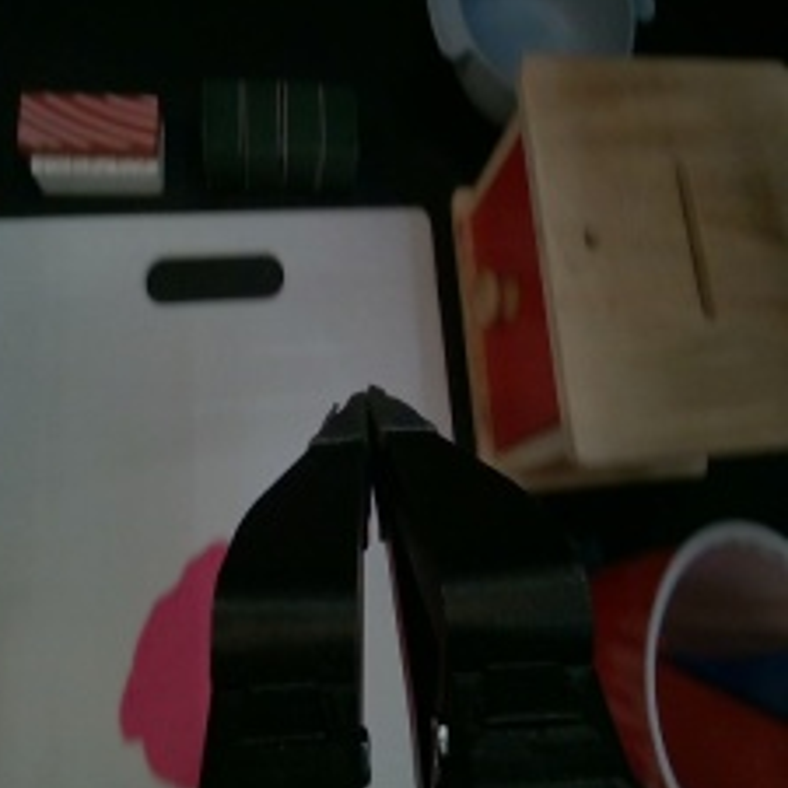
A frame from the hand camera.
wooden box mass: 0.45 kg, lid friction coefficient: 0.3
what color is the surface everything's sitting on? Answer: black or very dark
How far is the dark green sushi roll at (278, 131) from where the picture was taken? Use a full sentence. Answer: The camera is separated from the dark green sushi roll at (278, 131) by 35.0cm.
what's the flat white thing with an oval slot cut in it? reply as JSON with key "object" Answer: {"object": "cutting board"}
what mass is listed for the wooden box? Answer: 0.45 kg
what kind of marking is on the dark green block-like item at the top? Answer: thin pale lines across it
